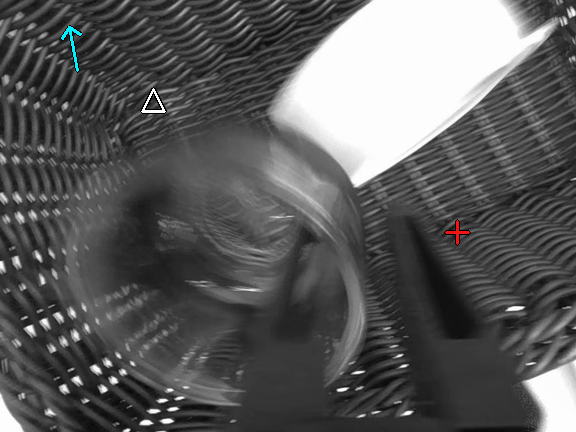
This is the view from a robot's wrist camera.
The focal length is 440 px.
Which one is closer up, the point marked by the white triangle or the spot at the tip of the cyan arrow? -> When the point marked by the white triangle and the spot at the tip of the cyan arrow are compared by distance to the camera, the closer is the spot at the tip of the cyan arrow.
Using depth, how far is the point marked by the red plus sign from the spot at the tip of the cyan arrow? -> The spot at the tip of the cyan arrow lies at a distance from the point marked by the red plus sign of about 20.0 cm.
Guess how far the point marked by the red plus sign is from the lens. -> The distance from the camera to the point marked by the red plus sign is 21.8 cm.
